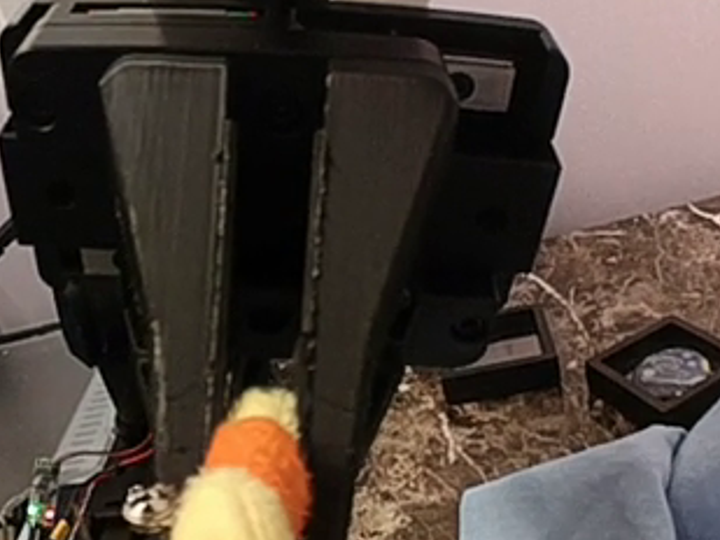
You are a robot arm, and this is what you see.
In this picture, how far from the camera is pixel (385, 443)? [cm] Return JSON.
Answer:
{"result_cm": 44.3}
Which is farther from the spot the photo was taken from, pixel (471, 22) or pixel (641, 292)? Return JSON.
Answer:
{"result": "pixel (641, 292)"}
How far is pixel (129, 189) from where the picture was taken? [cm] Return JSON.
Answer:
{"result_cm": 10.0}
